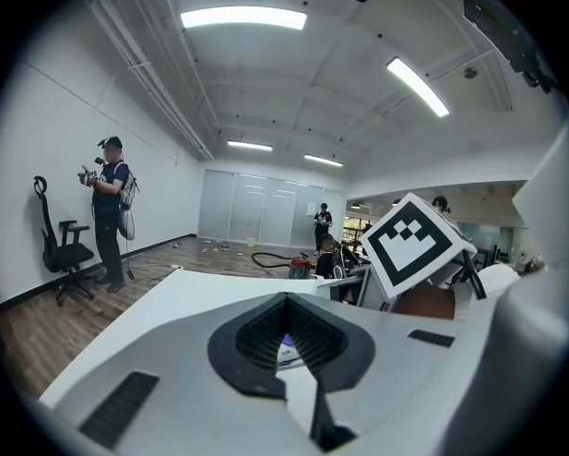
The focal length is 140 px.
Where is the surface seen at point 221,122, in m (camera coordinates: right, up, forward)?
(-1.751, 2.957, 3.148)

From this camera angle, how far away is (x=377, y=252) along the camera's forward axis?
11.0 centimetres

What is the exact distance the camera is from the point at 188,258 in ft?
7.735

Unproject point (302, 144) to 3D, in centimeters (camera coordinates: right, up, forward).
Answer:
(60.4, 273.2, 413.4)

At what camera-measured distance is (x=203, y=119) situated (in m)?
2.655

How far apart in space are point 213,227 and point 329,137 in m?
4.642

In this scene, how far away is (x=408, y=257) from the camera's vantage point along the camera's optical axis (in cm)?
8.6

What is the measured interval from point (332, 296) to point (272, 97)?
3803 millimetres

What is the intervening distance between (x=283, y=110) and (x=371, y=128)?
90.79 inches

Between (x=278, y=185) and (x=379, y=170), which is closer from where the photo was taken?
(x=379, y=170)

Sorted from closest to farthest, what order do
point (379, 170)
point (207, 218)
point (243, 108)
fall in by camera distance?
point (243, 108) < point (379, 170) < point (207, 218)

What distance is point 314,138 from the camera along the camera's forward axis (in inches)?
142.71

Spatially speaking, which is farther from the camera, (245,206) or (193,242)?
(245,206)

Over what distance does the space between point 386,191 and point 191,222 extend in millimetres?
5877

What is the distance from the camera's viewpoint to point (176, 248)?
2.673 metres

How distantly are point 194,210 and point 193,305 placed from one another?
466.4 cm

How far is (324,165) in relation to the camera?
15.877 feet

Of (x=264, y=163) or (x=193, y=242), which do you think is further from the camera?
(x=264, y=163)

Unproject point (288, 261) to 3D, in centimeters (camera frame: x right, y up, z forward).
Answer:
(8.5, -77.5, 314.6)

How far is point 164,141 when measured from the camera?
7.127ft

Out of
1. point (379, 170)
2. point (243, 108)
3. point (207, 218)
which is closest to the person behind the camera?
point (243, 108)

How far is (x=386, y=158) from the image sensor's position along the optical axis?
319.4 cm

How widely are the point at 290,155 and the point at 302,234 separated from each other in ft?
9.242
